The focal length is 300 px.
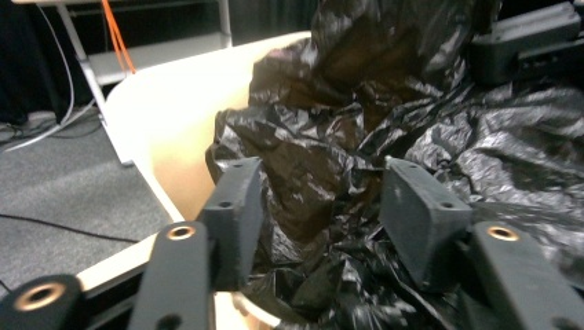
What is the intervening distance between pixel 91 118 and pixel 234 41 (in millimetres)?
993

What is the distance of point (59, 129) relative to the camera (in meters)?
1.580

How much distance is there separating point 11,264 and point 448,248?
142.0 cm

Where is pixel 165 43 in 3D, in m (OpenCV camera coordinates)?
(-0.682, -0.660, 1.598)

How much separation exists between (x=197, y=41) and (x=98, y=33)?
0.485 meters

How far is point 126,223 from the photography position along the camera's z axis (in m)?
1.174

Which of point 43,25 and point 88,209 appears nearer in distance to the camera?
point 88,209

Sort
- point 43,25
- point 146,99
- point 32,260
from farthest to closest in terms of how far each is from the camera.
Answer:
point 43,25 > point 32,260 > point 146,99

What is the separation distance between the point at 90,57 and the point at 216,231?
1717mm

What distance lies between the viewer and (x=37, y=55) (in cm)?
140.8

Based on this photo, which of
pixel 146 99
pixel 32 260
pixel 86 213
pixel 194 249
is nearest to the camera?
pixel 194 249

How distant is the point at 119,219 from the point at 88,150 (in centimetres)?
52.1

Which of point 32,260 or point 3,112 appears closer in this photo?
point 32,260

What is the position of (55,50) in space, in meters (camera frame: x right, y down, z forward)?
(-1.151, -0.562, 1.439)

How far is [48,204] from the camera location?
1220mm

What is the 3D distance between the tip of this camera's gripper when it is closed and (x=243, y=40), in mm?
2133

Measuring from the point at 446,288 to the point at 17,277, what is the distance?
1.374m

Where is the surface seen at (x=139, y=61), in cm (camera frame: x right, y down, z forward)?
(-80.3, -55.0, 155.9)

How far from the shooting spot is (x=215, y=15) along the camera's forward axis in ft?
5.591

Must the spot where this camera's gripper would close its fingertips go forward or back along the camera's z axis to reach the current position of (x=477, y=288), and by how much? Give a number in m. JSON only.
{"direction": "back", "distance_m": 0.053}

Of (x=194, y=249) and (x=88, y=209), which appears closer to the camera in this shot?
(x=194, y=249)

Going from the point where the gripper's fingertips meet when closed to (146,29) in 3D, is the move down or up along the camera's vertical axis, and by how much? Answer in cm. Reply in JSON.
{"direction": "up", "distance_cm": 73.0}

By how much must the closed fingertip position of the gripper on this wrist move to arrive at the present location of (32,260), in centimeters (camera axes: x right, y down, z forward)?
(-92.1, 32.5, 92.4)

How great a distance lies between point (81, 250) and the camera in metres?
1.075

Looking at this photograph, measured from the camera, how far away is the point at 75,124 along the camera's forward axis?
1.624 meters

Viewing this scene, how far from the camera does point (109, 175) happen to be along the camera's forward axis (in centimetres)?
136.1

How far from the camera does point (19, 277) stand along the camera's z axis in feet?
3.255
